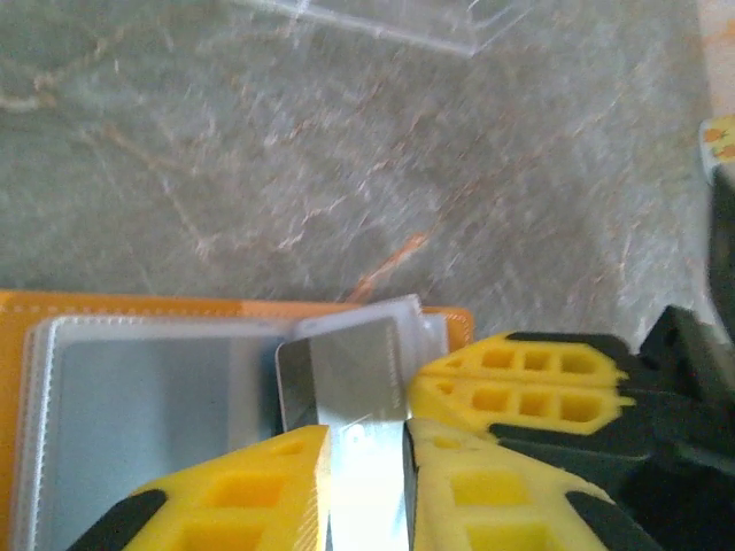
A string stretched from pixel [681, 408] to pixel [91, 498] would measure 15.0 cm.
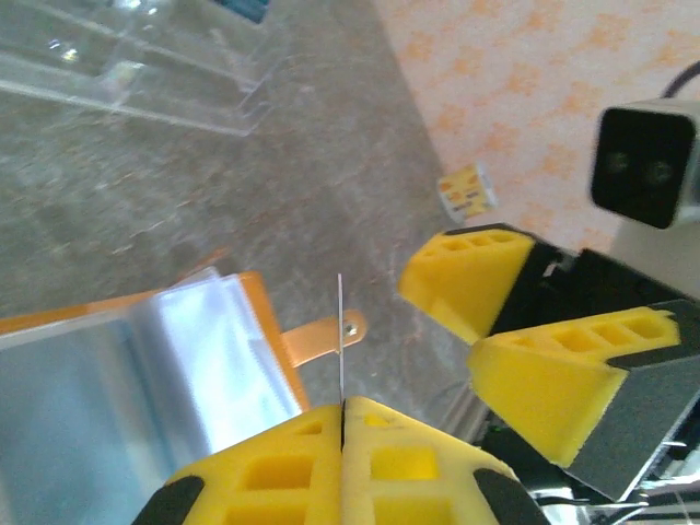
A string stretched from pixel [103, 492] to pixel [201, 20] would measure 24.5 cm.
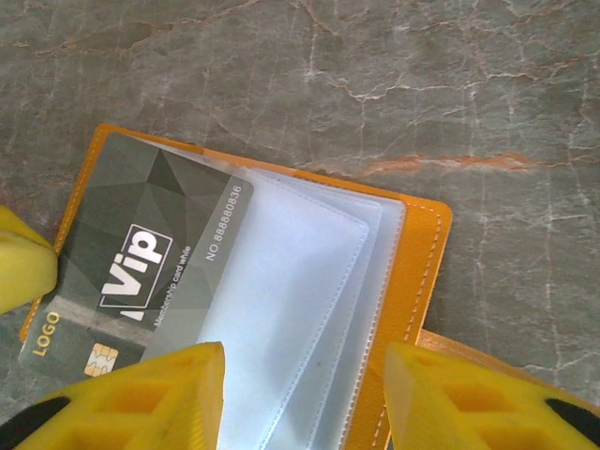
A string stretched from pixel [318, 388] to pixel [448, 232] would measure 6.5 cm.
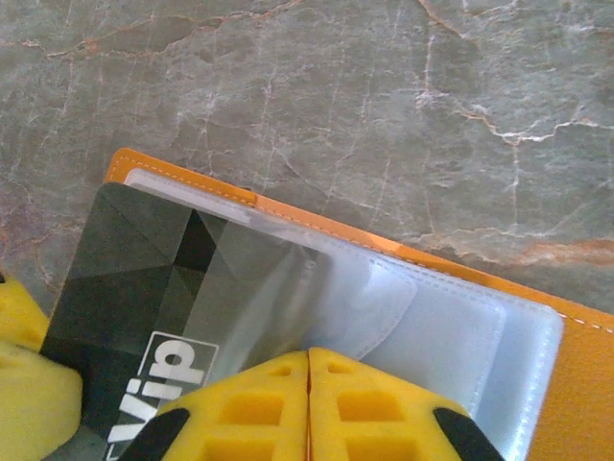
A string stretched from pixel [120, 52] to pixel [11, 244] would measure 9.2 cm.
